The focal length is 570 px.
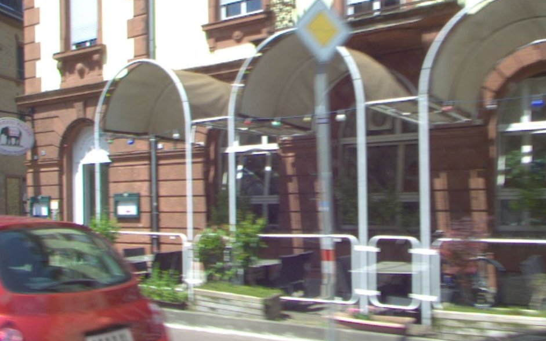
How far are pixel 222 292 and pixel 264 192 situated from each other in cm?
388

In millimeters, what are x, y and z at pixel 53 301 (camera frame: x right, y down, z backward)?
(-1379, 796, -3568)

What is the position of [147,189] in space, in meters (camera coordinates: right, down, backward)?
(-2.60, 0.39, -11.90)

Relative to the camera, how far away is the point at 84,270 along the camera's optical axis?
4.24 m

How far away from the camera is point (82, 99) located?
13.1 metres

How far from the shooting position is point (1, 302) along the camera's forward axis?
11.2 feet

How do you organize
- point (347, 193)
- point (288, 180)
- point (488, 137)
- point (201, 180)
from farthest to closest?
point (201, 180), point (288, 180), point (347, 193), point (488, 137)

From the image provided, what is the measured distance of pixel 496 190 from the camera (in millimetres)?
8450

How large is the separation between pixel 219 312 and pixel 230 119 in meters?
2.49

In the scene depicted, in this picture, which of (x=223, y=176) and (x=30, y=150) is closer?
(x=223, y=176)

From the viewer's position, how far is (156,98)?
32.8 ft

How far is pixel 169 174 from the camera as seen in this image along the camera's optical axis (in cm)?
1174

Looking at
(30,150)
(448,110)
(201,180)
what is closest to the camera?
(448,110)

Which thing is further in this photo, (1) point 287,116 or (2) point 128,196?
(2) point 128,196

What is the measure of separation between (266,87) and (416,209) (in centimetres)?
334

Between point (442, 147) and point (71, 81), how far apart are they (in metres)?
8.64

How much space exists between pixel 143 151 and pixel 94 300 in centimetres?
829

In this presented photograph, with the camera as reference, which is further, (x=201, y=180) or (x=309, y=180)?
(x=201, y=180)

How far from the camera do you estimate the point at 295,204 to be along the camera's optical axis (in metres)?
10.1

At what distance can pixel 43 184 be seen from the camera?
13780 millimetres

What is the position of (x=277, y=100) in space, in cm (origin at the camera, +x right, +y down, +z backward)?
(6, -99, -855)

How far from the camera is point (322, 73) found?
4.81m

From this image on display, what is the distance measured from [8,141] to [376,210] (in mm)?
8828
